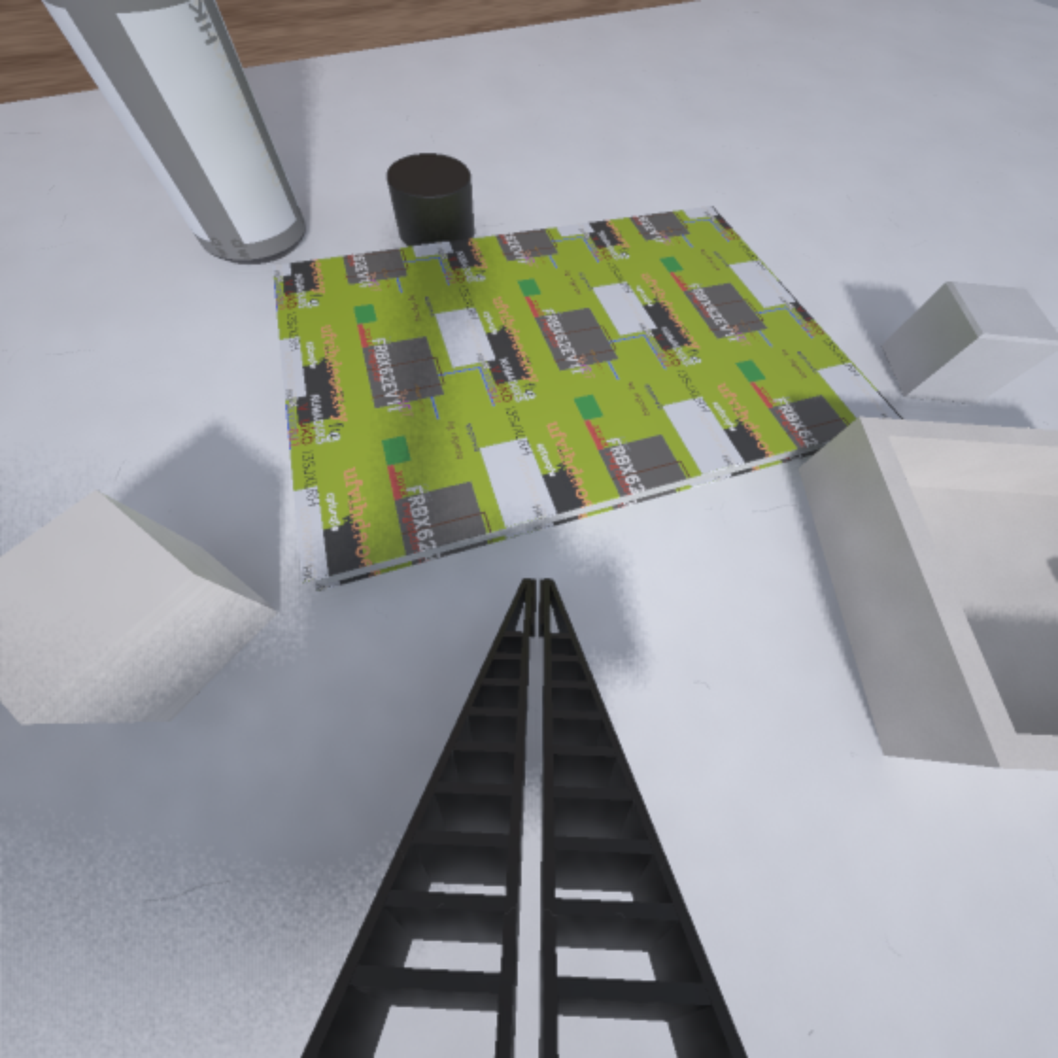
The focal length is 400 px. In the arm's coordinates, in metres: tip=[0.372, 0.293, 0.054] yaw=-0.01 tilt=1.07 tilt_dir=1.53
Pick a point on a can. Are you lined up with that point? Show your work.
Can: at (189, 118)
Going straight down, the gripper lands at: (535, 596)
Gap right in the image ~ -0.144 m
Gap up in the image ~ 0.168 m
Image right, in the arm's axes = (cos(yaw), sin(yaw)) = (cos(-0.01), sin(-0.01)) = (1.000, -0.010)
Image up, in the arm's axes = (-sin(yaw), cos(yaw)) = (0.010, 1.000)
Move = gap right * image right + gap up * image up = -0.144 * (1.000, -0.010) + 0.168 * (0.010, 1.000) = (-0.142, 0.169) m
Target = tip + move = (0.372, 0.293) + (-0.142, 0.169) = (0.230, 0.462) m
Distance to move = sqrt((-0.142)**2 + 0.169**2) = 0.221 m
Lined up (within 0.02 m)? 0.221 >= 0.02, so no
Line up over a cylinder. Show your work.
Cylinder: at (431, 199)
Going straight down, the gripper lands at: (535, 596)
Gap right in the image ~ -0.058 m
Gap up in the image ~ 0.188 m
Image right, in the arm's axes = (cos(yaw), sin(yaw)) = (cos(-0.01), sin(-0.01)) = (1.000, -0.010)
Image up, in the arm's axes = (-sin(yaw), cos(yaw)) = (0.010, 1.000)
Move = gap right * image right + gap up * image up = -0.058 * (1.000, -0.010) + 0.188 * (0.010, 1.000) = (-0.056, 0.189) m
Target = tip + move = (0.372, 0.293) + (-0.056, 0.189) = (0.316, 0.482) m
Distance to move = sqrt((-0.056)**2 + 0.189**2) = 0.197 m
Lined up before moving (within 0.02 m)? 0.197 >= 0.02, so no
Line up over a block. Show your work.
Block: at (968, 342)
Going straight down, the gripper lands at: (535, 596)
Gap right in the image ~ 0.171 m
Gap up in the image ~ 0.106 m
Image right, in the arm's axes = (cos(yaw), sin(yaw)) = (cos(-0.01), sin(-0.01)) = (1.000, -0.010)
Image up, in the arm's axes = (-sin(yaw), cos(yaw)) = (0.010, 1.000)
Move = gap right * image right + gap up * image up = 0.171 * (1.000, -0.010) + 0.106 * (0.010, 1.000) = (0.172, 0.104) m
Target = tip + move = (0.372, 0.293) + (0.172, 0.104) = (0.544, 0.397) m
Distance to move = sqrt(0.172**2 + 0.104**2) = 0.201 m
Lined up before moving (within 0.02 m)? 0.201 >= 0.02, so no
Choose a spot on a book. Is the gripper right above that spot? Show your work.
Book: at (539, 384)
Going straight down, the gripper lands at: (535, 596)
Gap right in the image ~ -0.002 m
Gap up in the image ~ 0.088 m
Image right, in the arm's axes = (cos(yaw), sin(yaw)) = (cos(-0.01), sin(-0.01)) = (1.000, -0.010)
Image up, in the arm's axes = (-sin(yaw), cos(yaw)) = (0.010, 1.000)
Move = gap right * image right + gap up * image up = -0.002 * (1.000, -0.010) + 0.088 * (0.010, 1.000) = (-0.001, 0.088) m
Target = tip + move = (0.372, 0.293) + (-0.001, 0.088) = (0.371, 0.381) m
Distance to move = sqrt((-0.001)**2 + 0.088**2) = 0.088 m
Lined up (within 0.02 m)? 0.088 >= 0.02, so no
